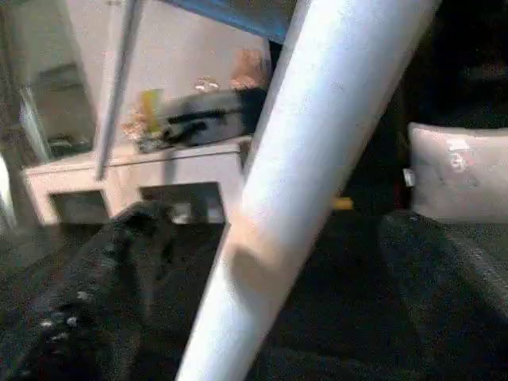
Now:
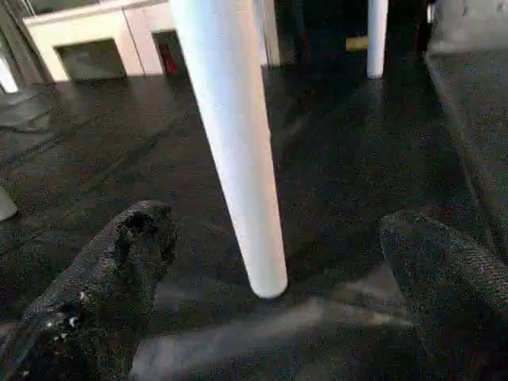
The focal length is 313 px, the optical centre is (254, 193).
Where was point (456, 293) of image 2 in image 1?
on the gripper
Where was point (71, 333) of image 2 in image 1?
on the gripper
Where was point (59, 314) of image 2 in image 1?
on the gripper
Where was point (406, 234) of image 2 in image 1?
on the gripper
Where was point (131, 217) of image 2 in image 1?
on the gripper
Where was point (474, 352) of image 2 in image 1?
on the gripper
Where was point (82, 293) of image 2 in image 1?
on the gripper
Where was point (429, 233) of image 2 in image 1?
on the gripper
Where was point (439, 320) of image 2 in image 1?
on the gripper
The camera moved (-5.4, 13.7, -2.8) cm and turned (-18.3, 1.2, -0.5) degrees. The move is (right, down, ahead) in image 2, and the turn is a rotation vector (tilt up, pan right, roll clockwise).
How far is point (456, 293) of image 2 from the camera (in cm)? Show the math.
In image 1: it moves with the camera, so can't triangulate
Estimated depth ≈ 6.6 cm
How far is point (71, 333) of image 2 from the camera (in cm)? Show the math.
In image 1: it moves with the camera, so can't triangulate
Estimated depth ≈ 5.5 cm
